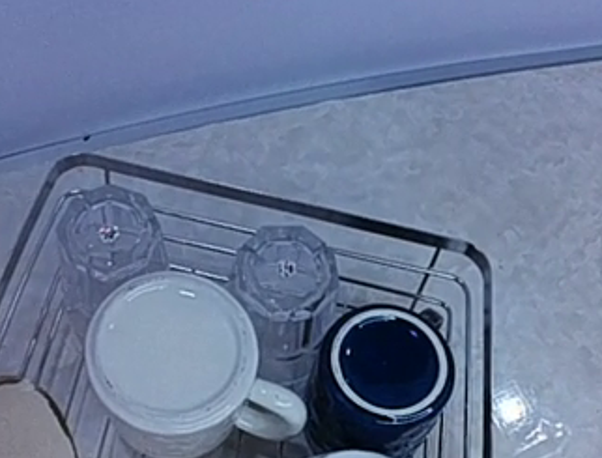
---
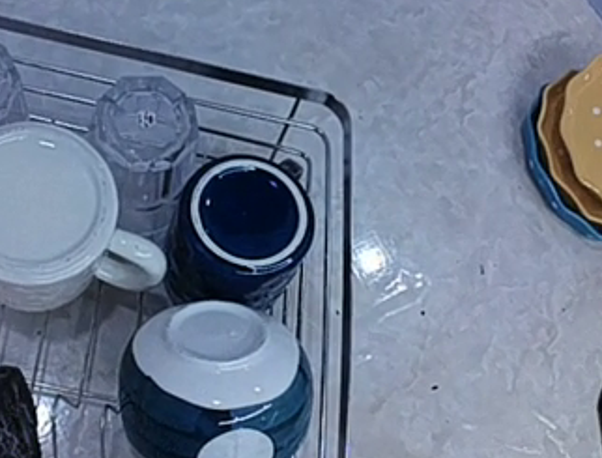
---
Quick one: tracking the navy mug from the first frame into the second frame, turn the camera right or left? Left
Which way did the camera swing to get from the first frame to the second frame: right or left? Right
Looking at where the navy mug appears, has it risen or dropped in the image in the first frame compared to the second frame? Dropped
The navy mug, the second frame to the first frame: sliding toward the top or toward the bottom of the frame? Toward the bottom
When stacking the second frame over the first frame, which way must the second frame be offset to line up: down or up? Down
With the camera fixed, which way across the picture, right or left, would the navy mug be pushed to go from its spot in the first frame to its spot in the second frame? Left
